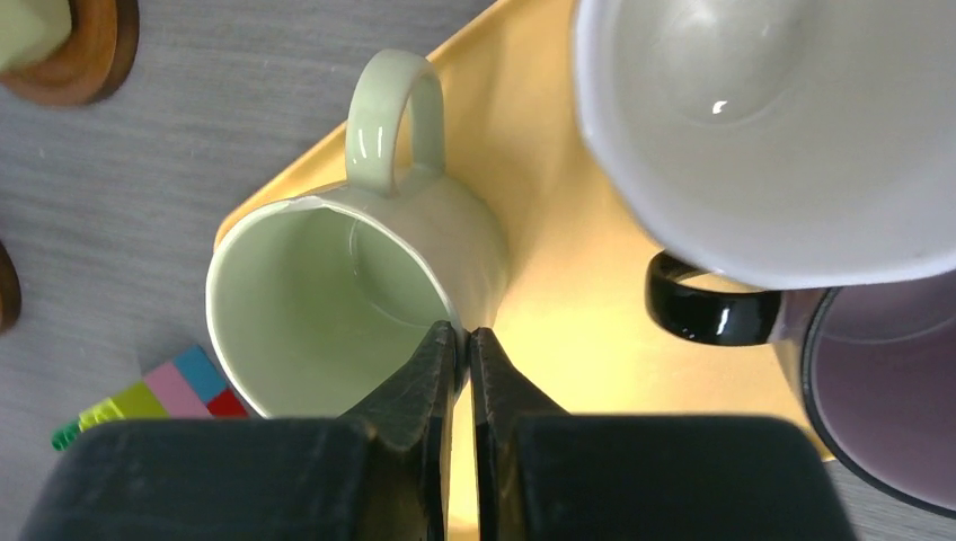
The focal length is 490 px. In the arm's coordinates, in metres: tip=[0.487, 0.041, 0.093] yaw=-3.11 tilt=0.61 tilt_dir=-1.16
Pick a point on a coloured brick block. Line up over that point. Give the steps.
Coloured brick block: at (194, 365)
Where the gripper would land: (492, 289)
Offset right in the image ≈ -0.184 m
Offset up in the image ≈ -0.074 m
Image right, in the arm's axes = (cos(yaw), sin(yaw)) = (cos(-3.11), sin(-3.11)) = (-1.000, -0.032)
Image up, in the arm's axes = (-sin(yaw), cos(yaw)) = (0.032, -1.000)
Move = offset right × image right + offset up × image up = -0.184 × (-1.000, -0.032) + (-0.074) × (0.032, -1.000) = (0.182, 0.080) m
Goal = tip + move = (0.487, 0.041) + (0.182, 0.080) = (0.669, 0.121) m
Distance to move = √(0.182² + 0.080²) = 0.199 m
Lined up before the move (within 0.02 m)? 0.199 ≥ 0.02, so no
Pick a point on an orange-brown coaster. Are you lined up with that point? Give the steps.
Orange-brown coaster: at (81, 73)
Where the gripper would land: (492, 289)
Offset right in the image ≈ -0.208 m
Offset up in the image ≈ 0.086 m
Image right, in the arm's axes = (cos(yaw), sin(yaw)) = (cos(-3.11), sin(-3.11)) = (-1.000, -0.032)
Image up, in the arm's axes = (-sin(yaw), cos(yaw)) = (0.032, -1.000)
Move = offset right × image right + offset up × image up = -0.208 × (-1.000, -0.032) + 0.086 × (0.032, -1.000) = (0.211, -0.079) m
Goal = tip + move = (0.487, 0.041) + (0.211, -0.079) = (0.698, -0.038) m
Distance to move = √(0.211² + (-0.079)²) = 0.225 m
Lined up (within 0.02 m)? 0.225 ≥ 0.02, so no
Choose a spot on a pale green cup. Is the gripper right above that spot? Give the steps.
Pale green cup: at (370, 258)
Where the gripper would land: (492, 289)
Offset right in the image ≈ -0.051 m
Offset up in the image ≈ 0.009 m
Image right, in the arm's axes = (cos(yaw), sin(yaw)) = (cos(-3.11), sin(-3.11)) = (-1.000, -0.032)
Image up, in the arm's axes = (-sin(yaw), cos(yaw)) = (0.032, -1.000)
Move = offset right × image right + offset up × image up = -0.051 × (-1.000, -0.032) + 0.009 × (0.032, -1.000) = (0.051, -0.007) m
Goal = tip + move = (0.487, 0.041) + (0.051, -0.007) = (0.538, 0.034) m
Distance to move = √(0.051² + (-0.007)²) = 0.051 m
Lined up (within 0.02 m)? 0.051 ≥ 0.02, so no
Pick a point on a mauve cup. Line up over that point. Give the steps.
Mauve cup: at (861, 338)
Where the gripper would land: (492, 289)
Offset right in the image ≈ 0.138 m
Offset up in the image ≈ -0.014 m
Image right, in the arm's axes = (cos(yaw), sin(yaw)) = (cos(-3.11), sin(-3.11)) = (-1.000, -0.032)
Image up, in the arm's axes = (-sin(yaw), cos(yaw)) = (0.032, -1.000)
Move = offset right × image right + offset up × image up = 0.138 × (-1.000, -0.032) + (-0.014) × (0.032, -1.000) = (-0.138, 0.010) m
Goal = tip + move = (0.487, 0.041) + (-0.138, 0.010) = (0.349, 0.051) m
Distance to move = √((-0.138)² + 0.010²) = 0.138 m
Lined up before the move (within 0.02 m)? 0.138 ≥ 0.02, so no
